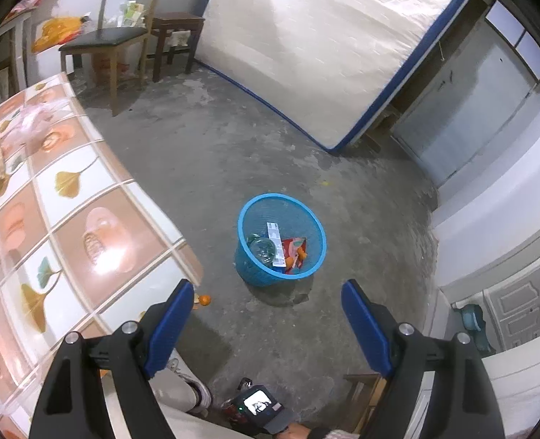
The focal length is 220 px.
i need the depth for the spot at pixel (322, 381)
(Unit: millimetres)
591 mm, roughly.

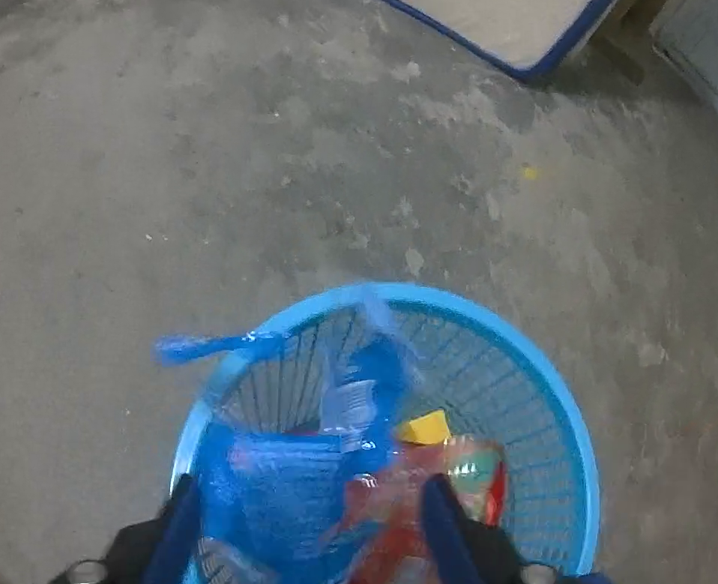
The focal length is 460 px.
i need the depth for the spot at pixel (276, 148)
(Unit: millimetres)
561 mm, roughly.

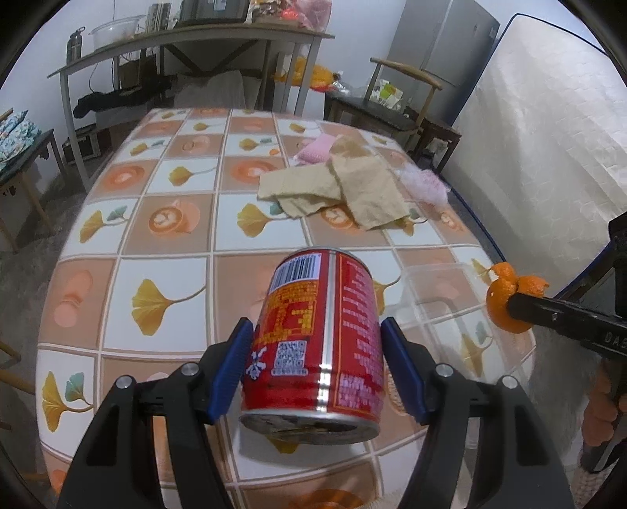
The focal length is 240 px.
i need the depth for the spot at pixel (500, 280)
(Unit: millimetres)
137 mm, roughly.

